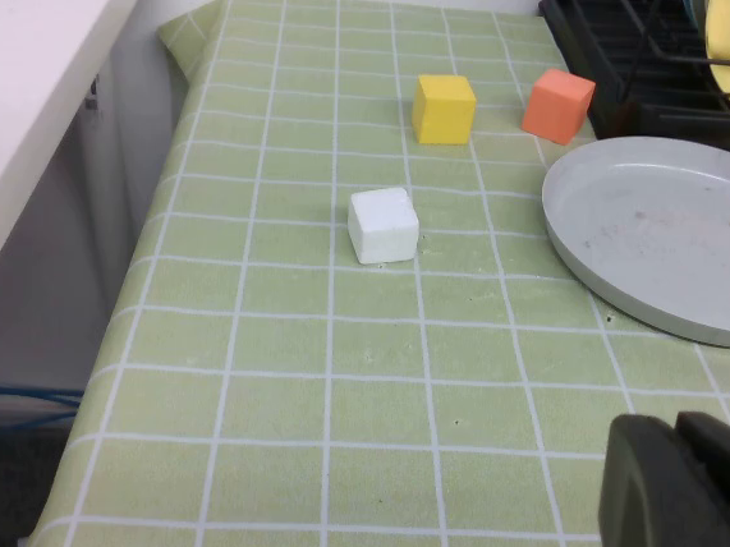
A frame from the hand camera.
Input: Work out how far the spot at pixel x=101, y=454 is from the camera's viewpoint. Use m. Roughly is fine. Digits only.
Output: 0.34
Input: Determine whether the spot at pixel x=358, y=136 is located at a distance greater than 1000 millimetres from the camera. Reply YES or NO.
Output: NO
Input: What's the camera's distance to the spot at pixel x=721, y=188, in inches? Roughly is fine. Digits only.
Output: 22
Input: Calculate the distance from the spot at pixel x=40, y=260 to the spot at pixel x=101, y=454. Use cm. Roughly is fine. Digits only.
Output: 76
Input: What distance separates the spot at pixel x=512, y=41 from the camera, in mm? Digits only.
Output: 731
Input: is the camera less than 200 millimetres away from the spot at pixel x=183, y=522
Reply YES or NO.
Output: NO
